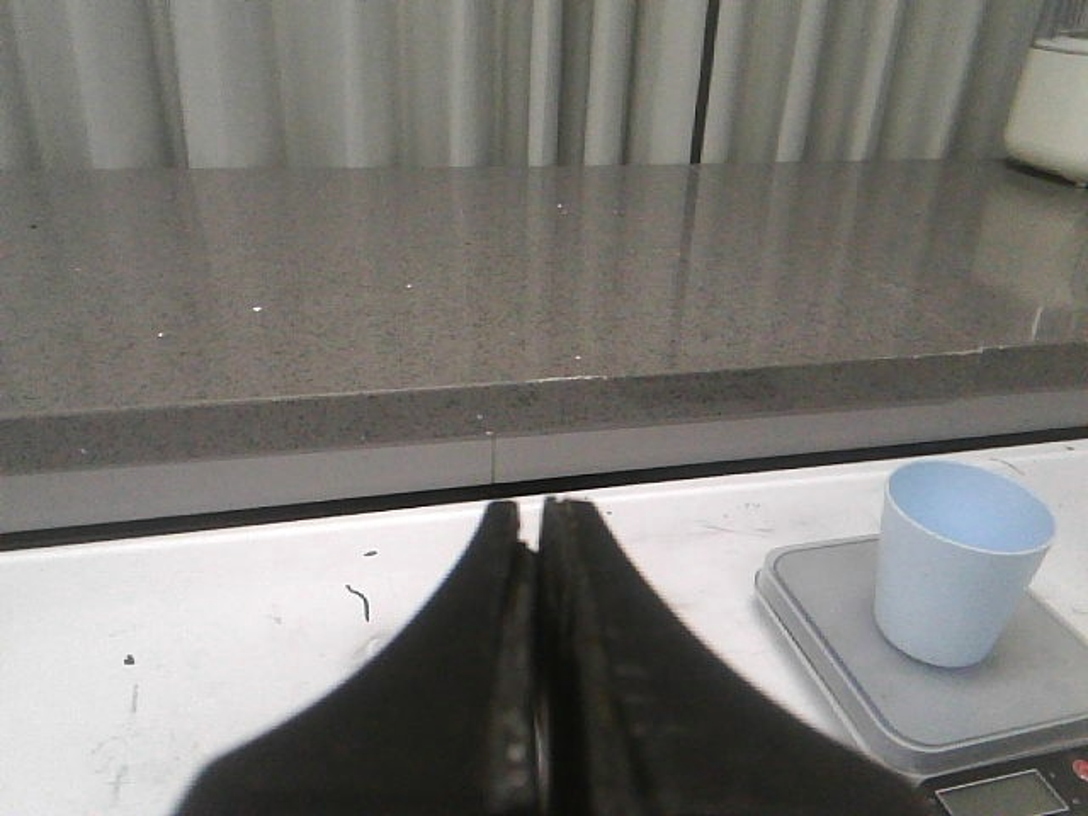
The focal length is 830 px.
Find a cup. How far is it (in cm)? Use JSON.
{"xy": [949, 582], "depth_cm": 38.7}
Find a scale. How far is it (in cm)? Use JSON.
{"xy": [988, 735], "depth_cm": 38.6}
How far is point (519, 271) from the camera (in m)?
0.764
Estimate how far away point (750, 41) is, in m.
1.160
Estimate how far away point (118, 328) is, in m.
0.621
